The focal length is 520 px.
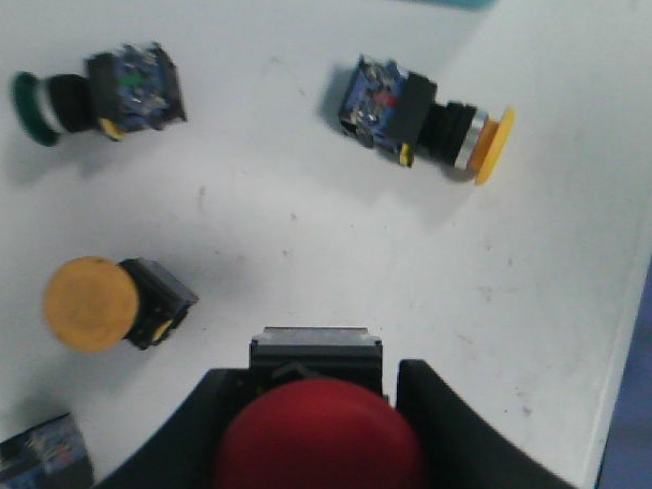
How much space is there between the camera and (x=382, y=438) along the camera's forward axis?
0.271 feet

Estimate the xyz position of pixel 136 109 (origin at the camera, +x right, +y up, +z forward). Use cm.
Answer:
(-9.1, 6.5, 25.4)

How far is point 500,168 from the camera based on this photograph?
0.264 m

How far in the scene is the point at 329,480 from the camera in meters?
0.079

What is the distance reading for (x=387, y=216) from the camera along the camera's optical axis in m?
0.269

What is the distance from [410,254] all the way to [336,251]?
3.8 centimetres

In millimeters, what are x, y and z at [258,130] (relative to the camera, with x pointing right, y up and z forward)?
(-35, 60, 277)

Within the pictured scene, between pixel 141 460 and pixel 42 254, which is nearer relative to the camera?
pixel 141 460

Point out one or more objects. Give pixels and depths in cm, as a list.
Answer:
- yellow button [105,302]: 20.6 cm
- red button [316,453]: 8.1 cm
- green button [93,92]: 25.4 cm

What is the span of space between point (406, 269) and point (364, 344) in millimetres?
172

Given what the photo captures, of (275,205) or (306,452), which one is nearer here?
(306,452)

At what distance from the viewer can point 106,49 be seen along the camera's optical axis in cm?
28.3

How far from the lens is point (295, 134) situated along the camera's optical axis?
27.5 centimetres

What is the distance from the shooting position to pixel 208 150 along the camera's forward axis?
279 mm

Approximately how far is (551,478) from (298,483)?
3.5 cm

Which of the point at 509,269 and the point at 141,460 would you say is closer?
the point at 141,460

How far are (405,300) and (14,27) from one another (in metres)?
0.259

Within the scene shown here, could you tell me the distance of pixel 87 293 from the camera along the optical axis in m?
0.206
